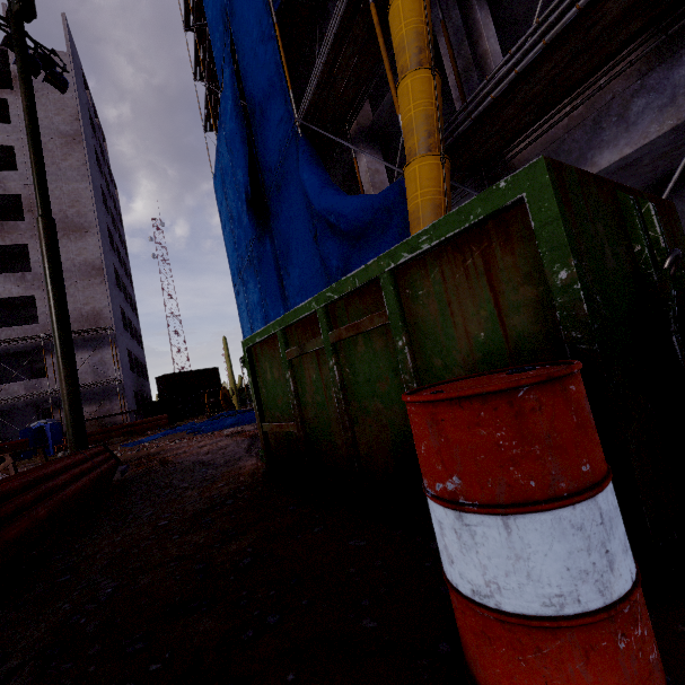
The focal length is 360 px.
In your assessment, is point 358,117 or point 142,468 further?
point 358,117

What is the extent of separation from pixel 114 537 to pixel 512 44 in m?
11.5

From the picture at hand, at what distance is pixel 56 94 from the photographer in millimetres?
29405

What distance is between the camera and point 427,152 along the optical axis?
12.0 feet

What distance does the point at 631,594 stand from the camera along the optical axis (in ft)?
3.02

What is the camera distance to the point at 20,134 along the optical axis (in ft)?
91.7

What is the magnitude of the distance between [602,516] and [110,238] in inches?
1724

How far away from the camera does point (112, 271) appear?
31.8 meters

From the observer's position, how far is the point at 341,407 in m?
2.80

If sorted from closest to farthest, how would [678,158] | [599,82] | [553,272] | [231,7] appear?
[553,272], [599,82], [678,158], [231,7]

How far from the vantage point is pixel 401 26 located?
3.94 meters

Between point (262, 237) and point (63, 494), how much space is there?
12.6 m

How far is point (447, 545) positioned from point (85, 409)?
32.3 meters

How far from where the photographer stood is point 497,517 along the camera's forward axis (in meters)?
0.94

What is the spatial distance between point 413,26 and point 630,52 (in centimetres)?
264

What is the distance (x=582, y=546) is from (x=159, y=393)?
42.6 meters

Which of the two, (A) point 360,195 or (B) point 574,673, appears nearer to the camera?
(B) point 574,673

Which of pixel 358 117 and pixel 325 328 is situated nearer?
pixel 325 328

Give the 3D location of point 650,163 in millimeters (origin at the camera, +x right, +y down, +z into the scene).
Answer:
(5424, -3161, 6397)

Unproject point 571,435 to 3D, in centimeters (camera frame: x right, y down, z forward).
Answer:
(59, 24, 94)

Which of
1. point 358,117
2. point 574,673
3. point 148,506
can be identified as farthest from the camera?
point 358,117

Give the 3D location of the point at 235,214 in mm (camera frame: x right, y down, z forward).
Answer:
(-5828, -6933, 19567)

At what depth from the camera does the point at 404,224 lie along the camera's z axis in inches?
239
